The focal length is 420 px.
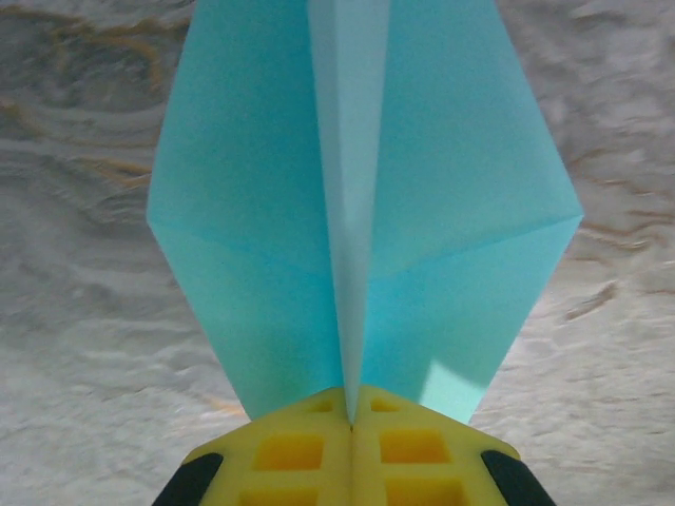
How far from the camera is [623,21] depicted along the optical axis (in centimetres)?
14.4

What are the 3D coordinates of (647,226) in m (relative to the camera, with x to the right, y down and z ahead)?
(0.116, -0.010, 0.156)

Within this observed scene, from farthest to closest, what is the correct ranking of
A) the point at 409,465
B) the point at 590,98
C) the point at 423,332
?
1. the point at 590,98
2. the point at 423,332
3. the point at 409,465

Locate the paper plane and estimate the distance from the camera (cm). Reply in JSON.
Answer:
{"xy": [243, 211], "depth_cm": 7.5}

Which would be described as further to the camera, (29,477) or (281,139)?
(29,477)

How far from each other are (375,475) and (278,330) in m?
0.04

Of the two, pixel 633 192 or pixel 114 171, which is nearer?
pixel 114 171

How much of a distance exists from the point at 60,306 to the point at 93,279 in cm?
1.2

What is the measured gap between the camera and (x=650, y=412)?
167 mm

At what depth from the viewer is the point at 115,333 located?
0.13 metres

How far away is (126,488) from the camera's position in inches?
5.26

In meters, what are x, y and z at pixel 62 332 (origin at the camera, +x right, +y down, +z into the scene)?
(-0.085, 0.024, 0.125)

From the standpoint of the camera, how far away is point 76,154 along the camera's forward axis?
11.9 centimetres

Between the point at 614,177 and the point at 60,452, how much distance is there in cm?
21.1

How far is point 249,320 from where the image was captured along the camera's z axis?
3.32 inches

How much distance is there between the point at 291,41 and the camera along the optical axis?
79mm

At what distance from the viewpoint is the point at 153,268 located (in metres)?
0.13

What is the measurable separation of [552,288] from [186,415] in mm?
136
